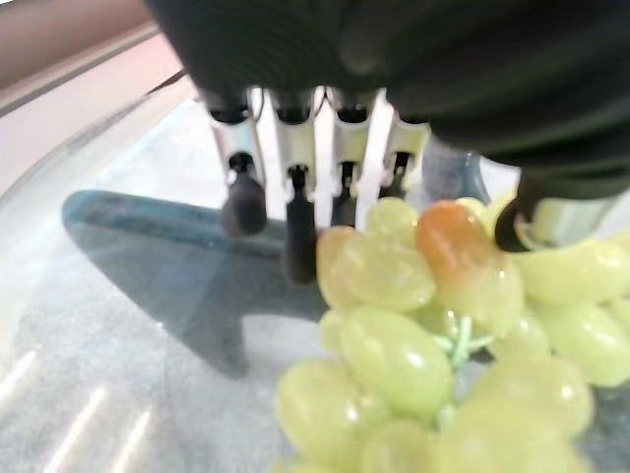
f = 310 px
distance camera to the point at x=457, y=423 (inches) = 3.0
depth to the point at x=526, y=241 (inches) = 3.3
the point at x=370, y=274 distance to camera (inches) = 3.7
